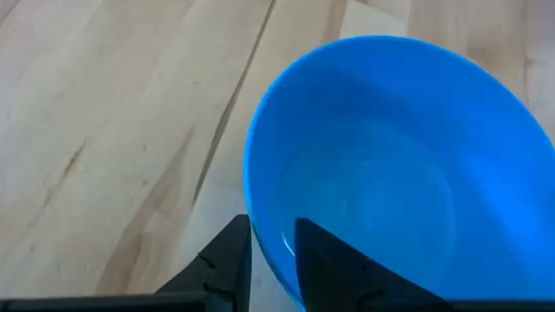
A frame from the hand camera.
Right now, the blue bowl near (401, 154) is 8.3 cm from the gripper tips.
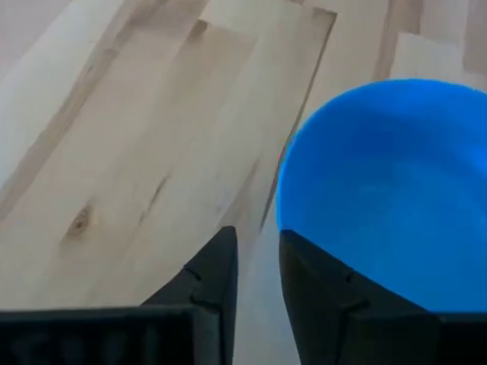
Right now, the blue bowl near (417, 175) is 9.7 cm from the gripper tips.
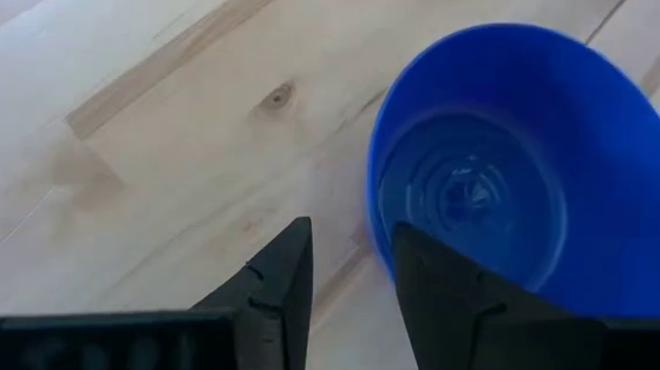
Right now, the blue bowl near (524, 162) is 10.4 cm from the gripper tips.
